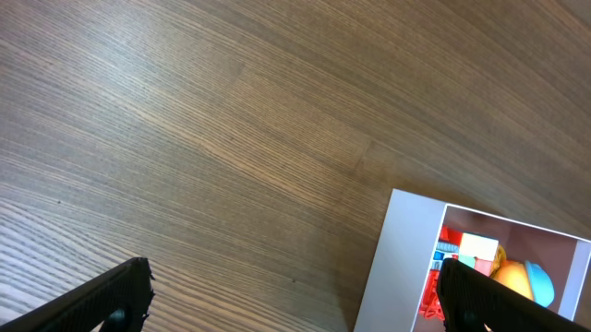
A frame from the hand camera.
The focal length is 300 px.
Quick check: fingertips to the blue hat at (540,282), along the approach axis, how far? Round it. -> ~17 cm.
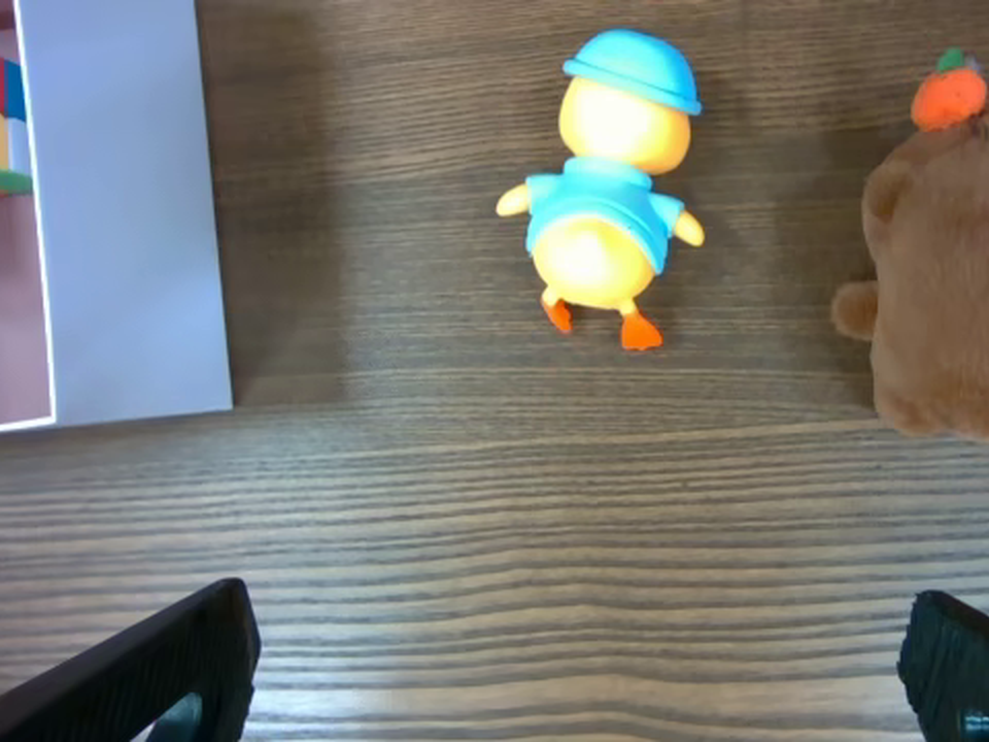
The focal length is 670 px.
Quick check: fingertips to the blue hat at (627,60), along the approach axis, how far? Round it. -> ~19 cm.
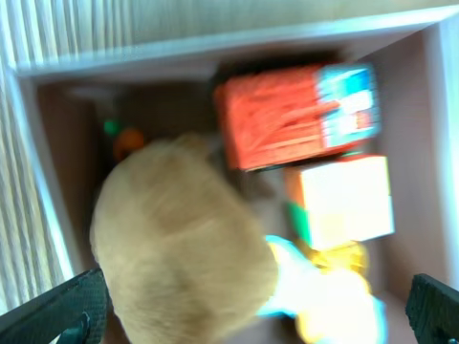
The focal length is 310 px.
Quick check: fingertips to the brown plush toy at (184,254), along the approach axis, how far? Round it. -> ~3 cm.
